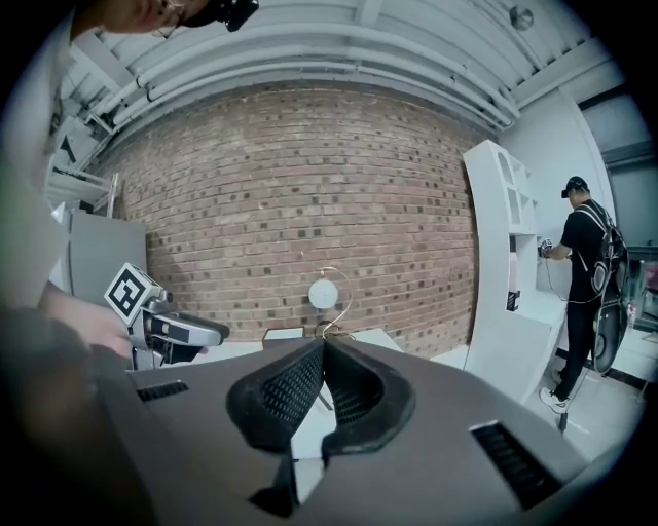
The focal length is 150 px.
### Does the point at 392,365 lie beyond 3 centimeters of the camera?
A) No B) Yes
B

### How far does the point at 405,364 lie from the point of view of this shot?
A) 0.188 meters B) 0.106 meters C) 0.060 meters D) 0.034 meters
C

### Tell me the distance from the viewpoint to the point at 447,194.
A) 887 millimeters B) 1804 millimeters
A

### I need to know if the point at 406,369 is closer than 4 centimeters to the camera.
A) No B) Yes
A

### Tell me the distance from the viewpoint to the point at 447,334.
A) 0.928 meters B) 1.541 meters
A

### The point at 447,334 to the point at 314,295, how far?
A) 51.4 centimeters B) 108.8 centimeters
B

